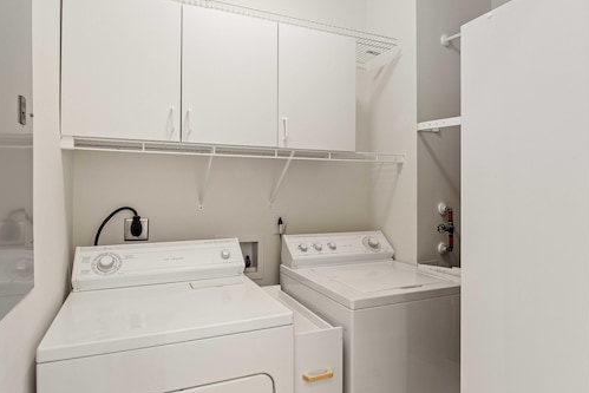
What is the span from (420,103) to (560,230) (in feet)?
4.77

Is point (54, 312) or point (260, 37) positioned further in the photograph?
point (260, 37)

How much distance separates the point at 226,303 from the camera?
133 centimetres

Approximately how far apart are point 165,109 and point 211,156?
1.12 ft

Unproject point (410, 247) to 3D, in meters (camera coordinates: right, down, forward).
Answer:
(0.75, 0.34, 2.15)

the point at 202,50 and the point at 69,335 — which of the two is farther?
the point at 202,50

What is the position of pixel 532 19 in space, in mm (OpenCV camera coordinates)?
(642, -485, 912)

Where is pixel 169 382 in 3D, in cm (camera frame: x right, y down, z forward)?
(-44, 65, 103)

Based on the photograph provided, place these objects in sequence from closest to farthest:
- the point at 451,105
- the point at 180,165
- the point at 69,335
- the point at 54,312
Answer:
the point at 69,335
the point at 54,312
the point at 180,165
the point at 451,105

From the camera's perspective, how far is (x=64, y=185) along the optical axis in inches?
52.3

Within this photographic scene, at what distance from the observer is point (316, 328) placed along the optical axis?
1.45 meters

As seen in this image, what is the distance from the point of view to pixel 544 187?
2.89ft

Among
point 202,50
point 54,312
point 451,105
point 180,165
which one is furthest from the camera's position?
point 451,105

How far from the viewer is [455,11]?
7.35ft

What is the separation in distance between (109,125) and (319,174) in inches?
56.5

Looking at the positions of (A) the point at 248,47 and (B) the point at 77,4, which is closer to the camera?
(B) the point at 77,4

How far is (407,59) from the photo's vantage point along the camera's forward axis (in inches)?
84.8

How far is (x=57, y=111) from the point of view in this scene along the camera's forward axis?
1.20 m

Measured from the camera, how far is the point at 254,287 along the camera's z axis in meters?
1.60

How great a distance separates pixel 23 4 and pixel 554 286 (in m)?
1.61

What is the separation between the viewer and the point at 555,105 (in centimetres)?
86

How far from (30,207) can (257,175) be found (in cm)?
138

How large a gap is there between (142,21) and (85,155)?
0.79 metres
